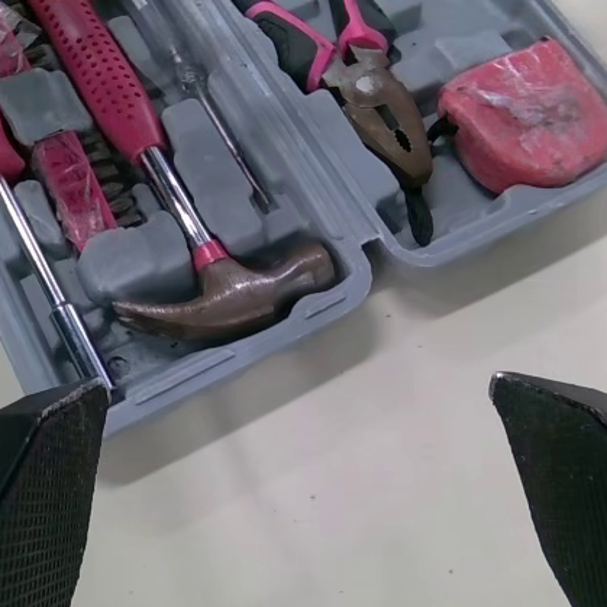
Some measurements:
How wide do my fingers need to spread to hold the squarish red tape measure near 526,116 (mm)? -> Approximately 57 mm.
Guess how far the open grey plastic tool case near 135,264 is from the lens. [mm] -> Approximately 187 mm.
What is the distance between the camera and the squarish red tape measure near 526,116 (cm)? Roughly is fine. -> Approximately 20 cm.
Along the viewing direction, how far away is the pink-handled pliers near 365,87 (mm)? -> Approximately 213 mm.
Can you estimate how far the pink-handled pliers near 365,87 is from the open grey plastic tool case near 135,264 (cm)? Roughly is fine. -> Approximately 11 cm.
